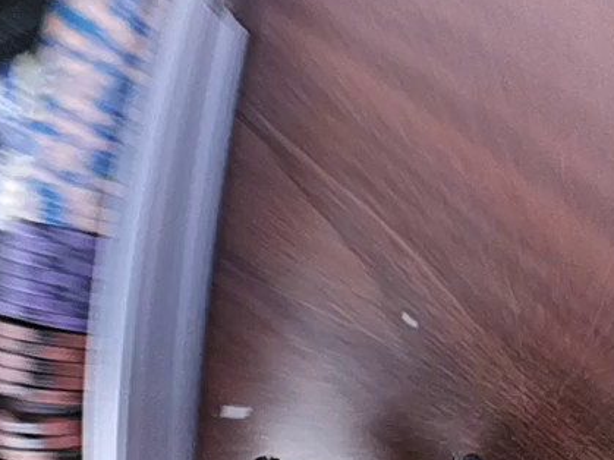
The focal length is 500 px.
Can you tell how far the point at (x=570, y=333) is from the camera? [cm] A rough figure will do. 9
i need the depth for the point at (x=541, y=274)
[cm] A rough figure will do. 10
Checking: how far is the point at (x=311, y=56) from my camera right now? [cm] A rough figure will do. 13
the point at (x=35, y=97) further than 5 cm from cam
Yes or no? yes
